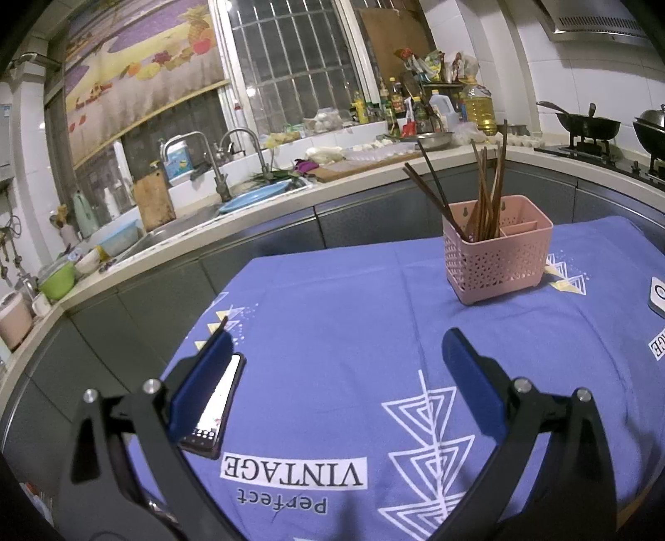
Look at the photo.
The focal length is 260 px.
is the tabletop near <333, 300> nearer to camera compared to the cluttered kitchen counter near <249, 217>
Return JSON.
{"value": true}

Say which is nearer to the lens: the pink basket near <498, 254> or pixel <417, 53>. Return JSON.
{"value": "pink basket near <498, 254>"}

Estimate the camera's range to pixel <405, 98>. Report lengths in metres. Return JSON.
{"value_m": 1.133}

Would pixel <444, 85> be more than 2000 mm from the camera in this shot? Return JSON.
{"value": false}

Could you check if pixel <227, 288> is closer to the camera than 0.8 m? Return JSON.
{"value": true}

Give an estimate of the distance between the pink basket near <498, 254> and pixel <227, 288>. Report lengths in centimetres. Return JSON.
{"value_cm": 52.6}

